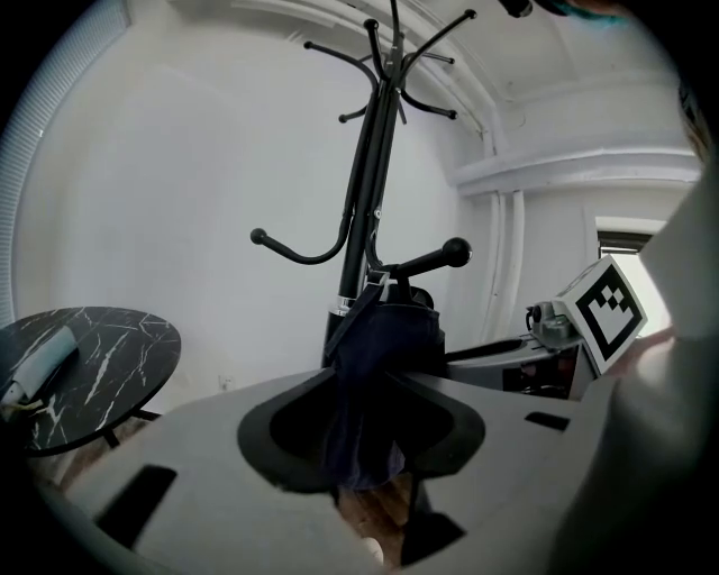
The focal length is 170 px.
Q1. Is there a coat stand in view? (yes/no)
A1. yes

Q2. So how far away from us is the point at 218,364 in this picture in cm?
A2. 63.4

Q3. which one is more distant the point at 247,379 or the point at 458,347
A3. point at 458,347

